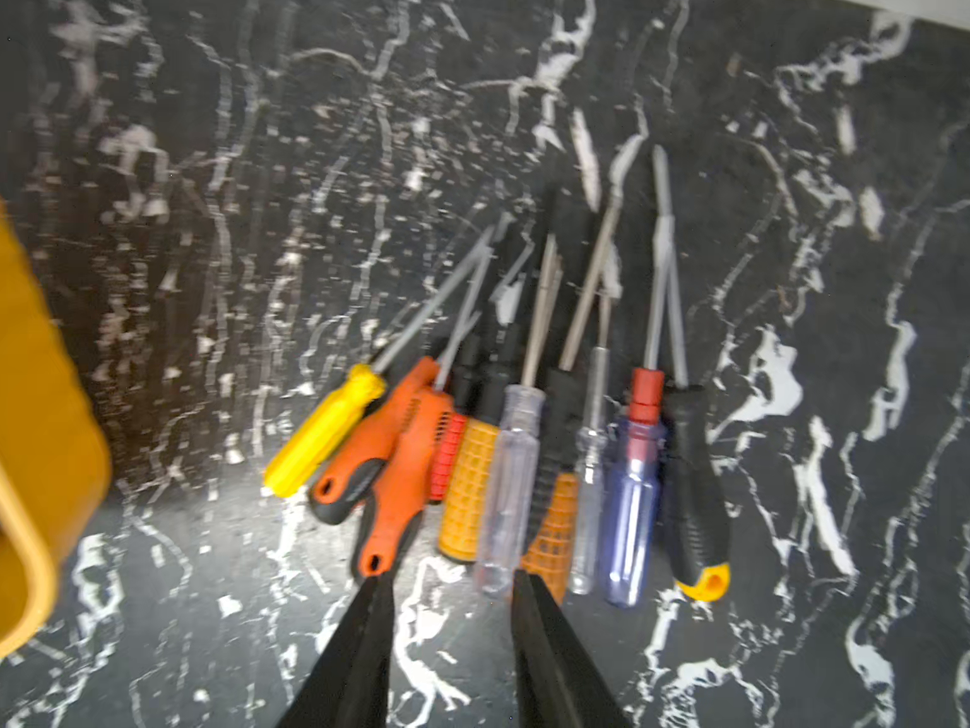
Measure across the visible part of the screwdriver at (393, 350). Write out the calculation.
Actual span ≈ 14.4 cm
Edges: (272, 489), (488, 243)
Span in pixels = sqrt((488 - 272)^2 + (489 - 243)^2) = 327 px
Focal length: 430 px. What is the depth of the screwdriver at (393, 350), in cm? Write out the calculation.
Depth = focal length * actual span / span in pixels = 430 * 14.4 / 327 = 18.9 cm
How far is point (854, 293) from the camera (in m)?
0.192
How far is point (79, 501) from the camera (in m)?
0.168
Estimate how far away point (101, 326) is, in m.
0.211
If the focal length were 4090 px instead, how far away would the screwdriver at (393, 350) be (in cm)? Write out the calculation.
Depth = focal length * actual span / span in pixels = 4090 * 14.4 / 327 = 180.1 cm
